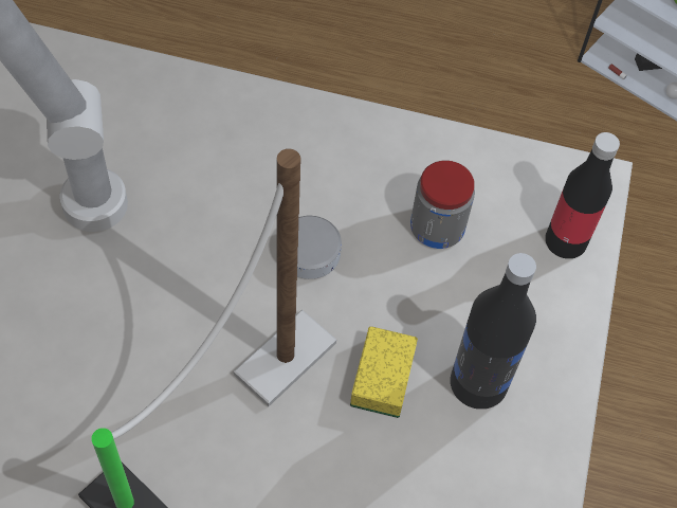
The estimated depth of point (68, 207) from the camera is 1.53 meters.
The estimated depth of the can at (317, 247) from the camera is 1.52 meters.
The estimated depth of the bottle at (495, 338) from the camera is 1.28 meters.
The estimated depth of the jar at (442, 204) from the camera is 1.47 meters.
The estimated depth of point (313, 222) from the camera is 1.54 meters.
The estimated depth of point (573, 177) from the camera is 1.45 meters.
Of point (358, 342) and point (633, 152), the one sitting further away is point (633, 152).
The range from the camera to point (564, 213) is 1.49 meters.
